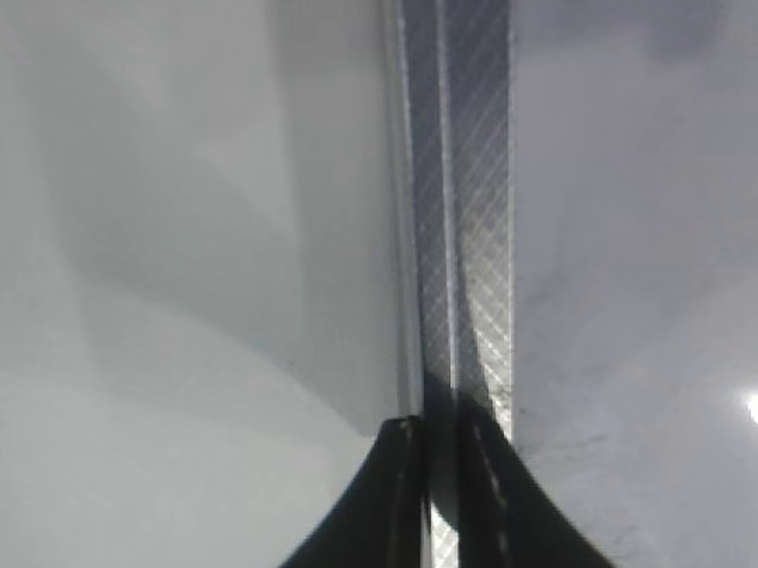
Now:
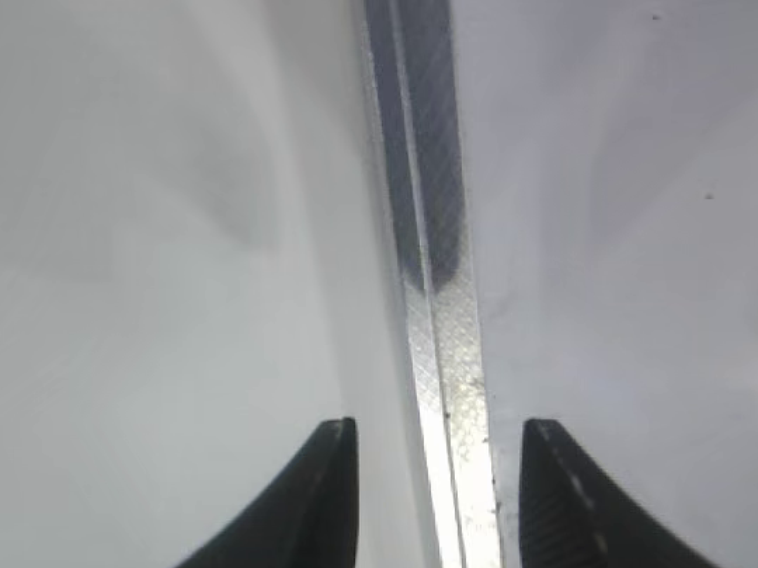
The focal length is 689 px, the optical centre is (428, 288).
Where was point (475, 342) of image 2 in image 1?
[505, 337]
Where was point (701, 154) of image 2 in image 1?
out of view
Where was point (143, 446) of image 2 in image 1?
[39, 454]
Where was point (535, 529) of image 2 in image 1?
on the gripper
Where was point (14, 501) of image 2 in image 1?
out of view
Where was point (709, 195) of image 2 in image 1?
out of view
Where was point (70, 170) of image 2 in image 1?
out of view
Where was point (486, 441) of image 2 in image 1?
hidden
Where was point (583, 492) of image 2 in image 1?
on the gripper
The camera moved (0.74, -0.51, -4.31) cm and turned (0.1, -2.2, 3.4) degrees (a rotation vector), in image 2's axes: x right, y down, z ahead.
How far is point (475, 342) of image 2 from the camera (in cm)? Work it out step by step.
In image 1: (505, 337)
Lens distortion: small
Without the rotation = (505, 337) rotated by (-0.1, 2.2, -3.4) degrees = (535, 333)
Shift in x = 535 - 475 = 60 px
Pixels from centre = 535 - 428 = 107 px
Depth = (focal length × move right - pixels from centre × move ahead) / shift = (689 × 0.74 - 107 × (-4.31)) / 60 = (509.86 - (-461.17)) / 60 = 971.03 / 60 = 16.2 cm
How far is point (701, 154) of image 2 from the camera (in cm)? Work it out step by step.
In image 1: out of view, so can't triangulate
Depth ≈ 15.5 cm
